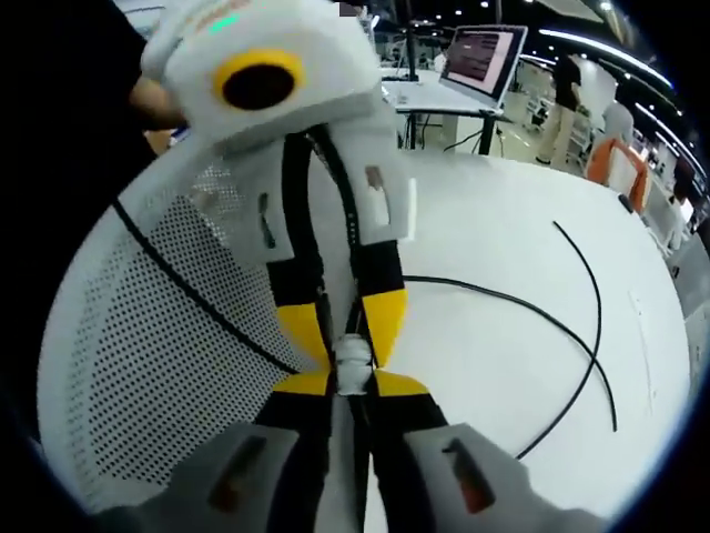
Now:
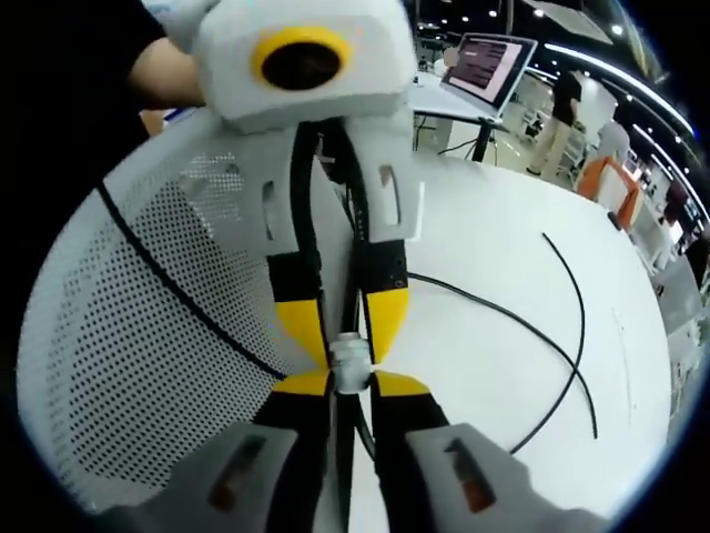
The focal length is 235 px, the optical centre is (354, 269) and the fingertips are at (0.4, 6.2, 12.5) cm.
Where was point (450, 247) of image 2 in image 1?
[459, 242]
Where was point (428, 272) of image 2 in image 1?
[435, 271]
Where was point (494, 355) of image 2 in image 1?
[509, 348]
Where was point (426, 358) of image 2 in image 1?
[437, 354]
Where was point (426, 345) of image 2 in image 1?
[437, 342]
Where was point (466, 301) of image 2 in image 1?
[478, 295]
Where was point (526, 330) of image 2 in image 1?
[543, 320]
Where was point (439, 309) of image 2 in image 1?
[450, 305]
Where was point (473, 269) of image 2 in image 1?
[483, 263]
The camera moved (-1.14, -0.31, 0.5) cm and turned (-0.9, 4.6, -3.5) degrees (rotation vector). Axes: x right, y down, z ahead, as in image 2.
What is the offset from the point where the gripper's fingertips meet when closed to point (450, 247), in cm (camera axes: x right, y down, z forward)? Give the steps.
In image 1: (459, 242)
Lens distortion: too large to triangulate
Estimated depth ≈ 33.3 cm
Right of the camera ≈ 14.5 cm
Down from the camera ≈ -3.3 cm
From the fingertips = (right, down, depth) - fingertips = (14.5, -3.3, 33.3) - (0.4, 6.2, 12.5) = (14.1, -9.5, 20.8) cm
Would the fingertips close on that exact spot? no
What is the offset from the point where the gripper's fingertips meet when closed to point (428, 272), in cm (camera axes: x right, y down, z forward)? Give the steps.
In image 1: (435, 271)
Lens distortion: too large to triangulate
Estimated depth ≈ 30.3 cm
Right of the camera ≈ 9.9 cm
Down from the camera ≈ 0.5 cm
From the fingertips = (right, down, depth) - fingertips = (9.9, 0.5, 30.3) - (0.4, 6.2, 12.5) = (9.5, -5.7, 17.8) cm
Would the fingertips close on that exact spot? no
